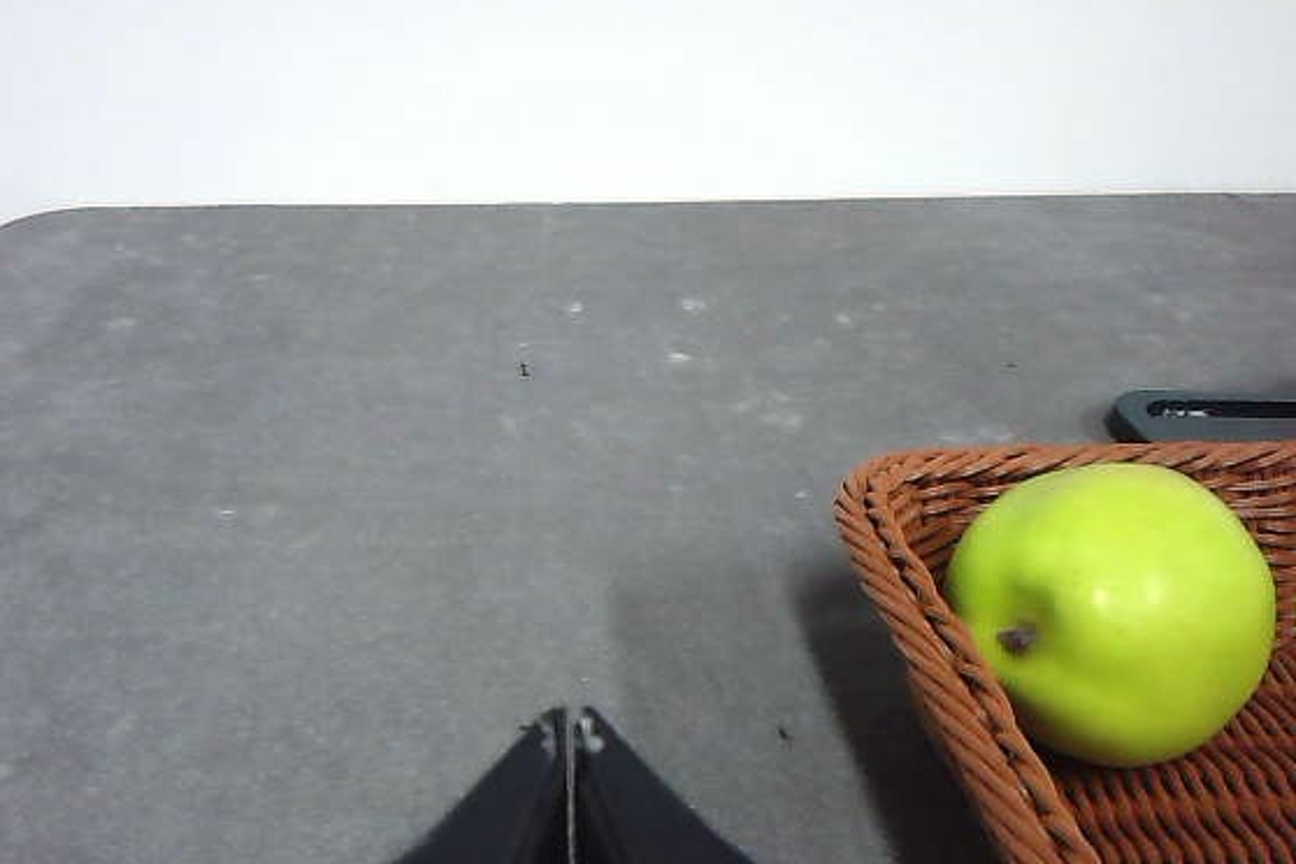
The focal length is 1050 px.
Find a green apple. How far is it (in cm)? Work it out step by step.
Position in the image: (1118, 609)
Edges: (1029, 479), (1216, 733)
Apparent size = sqrt((1216 - 1029)**2 + (733 - 479)**2) = 315 px
Actual size ~ 7.1 cm
Depth = focal length * actual size / apparent size = 1050 * 7.1 / 315 = 23.7 cm
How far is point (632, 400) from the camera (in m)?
0.480
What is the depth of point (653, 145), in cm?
72.3
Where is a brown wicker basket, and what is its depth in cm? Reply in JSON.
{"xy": [972, 693], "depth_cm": 22.2}
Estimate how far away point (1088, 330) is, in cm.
54.7
